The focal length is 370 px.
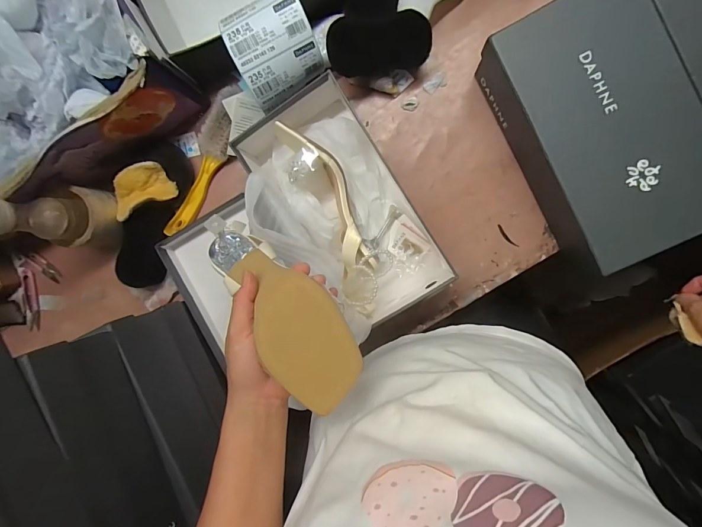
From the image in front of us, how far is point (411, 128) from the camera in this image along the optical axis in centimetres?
52.3

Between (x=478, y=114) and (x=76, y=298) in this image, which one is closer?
(x=478, y=114)

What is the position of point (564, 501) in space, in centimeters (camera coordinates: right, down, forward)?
(11.0, 12.2, 18.9)

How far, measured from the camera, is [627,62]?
39.6 centimetres

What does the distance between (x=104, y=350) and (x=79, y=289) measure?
1.071 feet

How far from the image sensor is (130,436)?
37.1cm

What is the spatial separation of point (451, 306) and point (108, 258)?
54.4 cm

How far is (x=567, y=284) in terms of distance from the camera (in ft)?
3.66

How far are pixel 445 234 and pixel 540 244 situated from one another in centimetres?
12.9

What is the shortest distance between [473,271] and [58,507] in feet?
1.66

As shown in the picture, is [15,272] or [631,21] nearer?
[631,21]

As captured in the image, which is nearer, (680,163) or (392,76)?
(680,163)

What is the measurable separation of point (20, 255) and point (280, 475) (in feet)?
2.00

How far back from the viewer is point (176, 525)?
0.39 metres

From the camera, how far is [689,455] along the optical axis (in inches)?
26.77

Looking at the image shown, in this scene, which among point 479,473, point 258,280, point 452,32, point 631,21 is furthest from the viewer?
point 452,32

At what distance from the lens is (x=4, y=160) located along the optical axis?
19.34 inches

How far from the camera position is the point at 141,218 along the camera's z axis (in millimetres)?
546

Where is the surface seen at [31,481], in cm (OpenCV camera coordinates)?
(-24.5, 16.7, 28.4)

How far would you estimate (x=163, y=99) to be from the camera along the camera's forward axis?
0.49m

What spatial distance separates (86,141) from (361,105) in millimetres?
369

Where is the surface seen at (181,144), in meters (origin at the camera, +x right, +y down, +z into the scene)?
(-0.260, -0.183, 0.567)

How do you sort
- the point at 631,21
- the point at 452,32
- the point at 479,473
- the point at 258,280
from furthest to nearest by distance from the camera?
the point at 452,32
the point at 631,21
the point at 258,280
the point at 479,473
